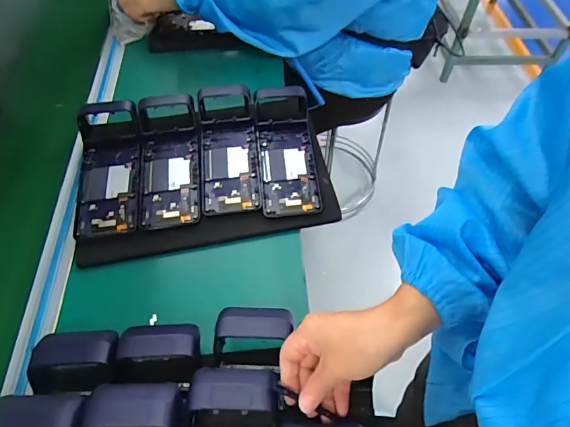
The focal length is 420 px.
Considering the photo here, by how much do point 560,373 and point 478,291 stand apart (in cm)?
15.3

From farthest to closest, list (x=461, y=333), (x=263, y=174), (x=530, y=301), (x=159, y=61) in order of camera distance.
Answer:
(x=159, y=61)
(x=263, y=174)
(x=461, y=333)
(x=530, y=301)

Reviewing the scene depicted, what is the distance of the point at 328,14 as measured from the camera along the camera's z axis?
0.72 m

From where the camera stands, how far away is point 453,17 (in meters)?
2.17

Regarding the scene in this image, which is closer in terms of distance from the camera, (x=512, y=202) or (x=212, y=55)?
(x=512, y=202)

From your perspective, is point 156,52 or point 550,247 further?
point 156,52

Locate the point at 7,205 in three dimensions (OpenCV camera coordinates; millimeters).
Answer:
(-390, -12, 603)

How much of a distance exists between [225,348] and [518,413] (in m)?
0.34

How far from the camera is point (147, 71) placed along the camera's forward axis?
0.77 metres

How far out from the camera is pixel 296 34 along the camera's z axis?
0.73 metres

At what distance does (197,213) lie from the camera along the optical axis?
0.57 m

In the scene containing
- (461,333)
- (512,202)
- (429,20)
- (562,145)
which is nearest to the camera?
(562,145)

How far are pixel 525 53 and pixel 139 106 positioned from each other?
80.31 inches

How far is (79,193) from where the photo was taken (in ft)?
1.95

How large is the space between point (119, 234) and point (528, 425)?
0.50m

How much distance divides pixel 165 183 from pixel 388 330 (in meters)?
0.39

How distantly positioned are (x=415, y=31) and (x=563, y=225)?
834 millimetres

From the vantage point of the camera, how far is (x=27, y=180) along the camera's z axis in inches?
24.76

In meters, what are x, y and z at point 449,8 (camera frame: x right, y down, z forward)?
(0.857, -1.073, 2.131)

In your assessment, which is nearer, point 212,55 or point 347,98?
point 212,55

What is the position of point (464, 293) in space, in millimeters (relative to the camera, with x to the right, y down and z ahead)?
(139, 61, 323)

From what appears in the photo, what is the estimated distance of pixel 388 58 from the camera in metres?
0.92

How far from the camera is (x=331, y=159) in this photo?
1.74 metres
